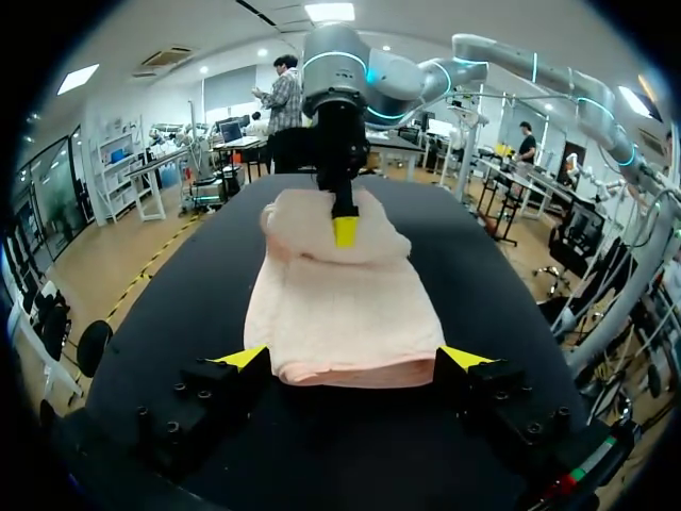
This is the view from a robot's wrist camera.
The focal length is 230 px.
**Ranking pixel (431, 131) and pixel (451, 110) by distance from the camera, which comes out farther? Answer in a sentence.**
It's pixel (431, 131).

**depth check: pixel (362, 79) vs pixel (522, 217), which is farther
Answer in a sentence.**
I'd go with pixel (522, 217).

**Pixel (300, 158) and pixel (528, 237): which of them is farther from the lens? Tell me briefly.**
Pixel (528, 237).

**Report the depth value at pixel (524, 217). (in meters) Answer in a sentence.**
Its depth is about 2.7m.

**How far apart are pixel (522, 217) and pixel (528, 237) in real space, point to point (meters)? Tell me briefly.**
Around 0.8m, point to point.

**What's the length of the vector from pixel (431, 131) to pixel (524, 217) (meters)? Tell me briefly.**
~2.2m

